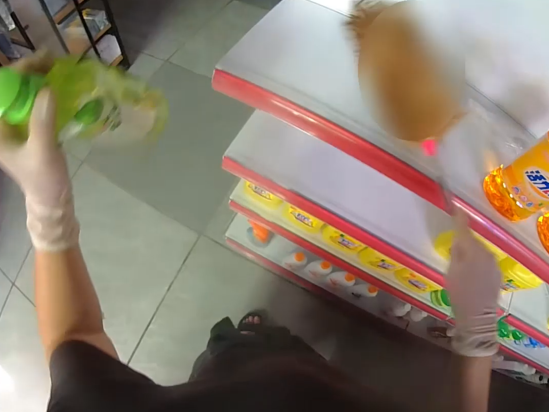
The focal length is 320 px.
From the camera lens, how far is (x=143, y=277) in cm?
126.4

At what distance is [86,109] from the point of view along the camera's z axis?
0.195 metres

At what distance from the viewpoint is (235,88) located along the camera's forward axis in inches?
17.85

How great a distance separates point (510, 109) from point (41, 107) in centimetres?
74.1

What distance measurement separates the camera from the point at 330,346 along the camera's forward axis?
1.419 meters

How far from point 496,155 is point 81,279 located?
0.650 metres

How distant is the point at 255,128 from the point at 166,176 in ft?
2.823

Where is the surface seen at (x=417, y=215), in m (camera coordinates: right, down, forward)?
(0.323, 0.020, 0.659)

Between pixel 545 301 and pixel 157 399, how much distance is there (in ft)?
3.472

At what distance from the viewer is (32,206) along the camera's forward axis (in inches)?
8.76

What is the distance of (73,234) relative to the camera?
0.872ft

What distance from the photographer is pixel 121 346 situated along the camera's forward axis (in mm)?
1159

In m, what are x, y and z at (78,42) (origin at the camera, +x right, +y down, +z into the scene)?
(-0.944, -0.789, 1.148)

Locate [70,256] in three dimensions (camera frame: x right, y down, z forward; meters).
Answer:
(-0.204, 0.051, 0.264)

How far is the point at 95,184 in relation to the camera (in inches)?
54.15

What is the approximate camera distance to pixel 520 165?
0.350 metres
